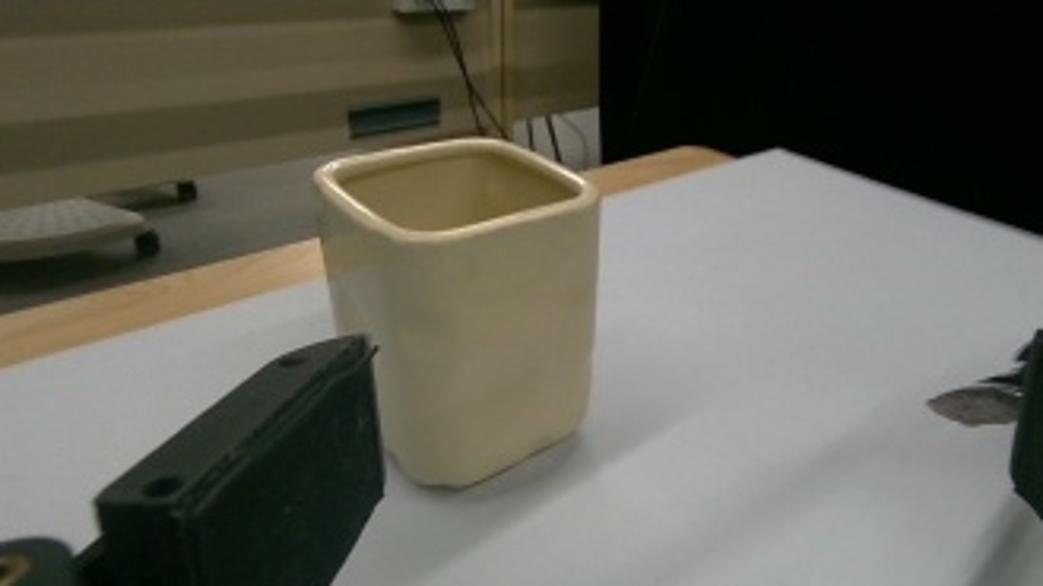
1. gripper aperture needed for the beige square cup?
9.4 cm.
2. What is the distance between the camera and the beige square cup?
22.2 cm.
